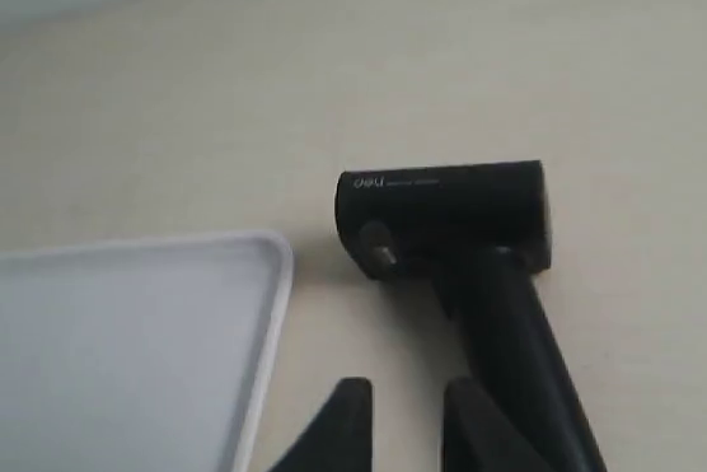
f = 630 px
Along the tool axis, the tray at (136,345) sits beyond the tool tip by 9 inches.
Relative to the jaws, the side-to-side position of the tray is 6 inches left.
